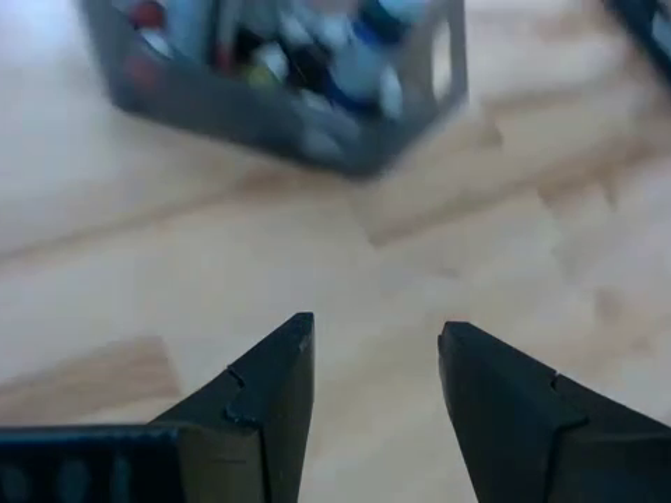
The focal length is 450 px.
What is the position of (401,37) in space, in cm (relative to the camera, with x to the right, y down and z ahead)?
(3.6, -11.7, 24.7)

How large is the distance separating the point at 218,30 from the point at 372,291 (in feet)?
0.56

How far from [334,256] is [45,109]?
0.17 m

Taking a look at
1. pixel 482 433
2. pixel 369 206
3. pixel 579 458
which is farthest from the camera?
pixel 369 206

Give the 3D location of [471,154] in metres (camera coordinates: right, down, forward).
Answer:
(0.101, -0.072, 0.334)

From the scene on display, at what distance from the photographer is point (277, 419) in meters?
0.07

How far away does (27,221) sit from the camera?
8.41 inches

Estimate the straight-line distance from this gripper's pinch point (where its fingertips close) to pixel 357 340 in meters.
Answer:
0.14

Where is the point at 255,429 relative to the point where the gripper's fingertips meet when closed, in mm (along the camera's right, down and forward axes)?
(-21, 2, -53)

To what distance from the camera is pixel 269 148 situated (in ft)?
0.89

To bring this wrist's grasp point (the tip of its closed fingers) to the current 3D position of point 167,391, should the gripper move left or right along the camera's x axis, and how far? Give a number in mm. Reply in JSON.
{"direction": "left", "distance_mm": 87}

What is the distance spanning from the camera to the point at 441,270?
0.927 feet

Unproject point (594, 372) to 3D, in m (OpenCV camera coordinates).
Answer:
(0.169, 0.079, 0.290)

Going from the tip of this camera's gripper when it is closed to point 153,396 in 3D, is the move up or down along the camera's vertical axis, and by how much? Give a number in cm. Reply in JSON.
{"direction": "down", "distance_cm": 4.5}

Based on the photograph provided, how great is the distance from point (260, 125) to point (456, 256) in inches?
5.72

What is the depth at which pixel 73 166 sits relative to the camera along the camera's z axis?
231 millimetres

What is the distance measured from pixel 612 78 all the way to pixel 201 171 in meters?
0.42

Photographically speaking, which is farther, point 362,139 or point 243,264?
point 362,139

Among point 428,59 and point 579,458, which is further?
point 428,59

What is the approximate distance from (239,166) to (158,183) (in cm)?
4.6

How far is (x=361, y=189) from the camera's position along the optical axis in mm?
287

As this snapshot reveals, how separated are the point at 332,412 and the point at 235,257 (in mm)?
94

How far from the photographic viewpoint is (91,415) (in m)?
0.19

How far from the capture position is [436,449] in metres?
0.23

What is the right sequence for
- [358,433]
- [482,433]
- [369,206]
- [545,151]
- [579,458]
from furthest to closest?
[545,151], [369,206], [358,433], [482,433], [579,458]

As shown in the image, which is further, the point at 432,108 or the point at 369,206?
the point at 369,206

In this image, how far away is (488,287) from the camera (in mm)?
289
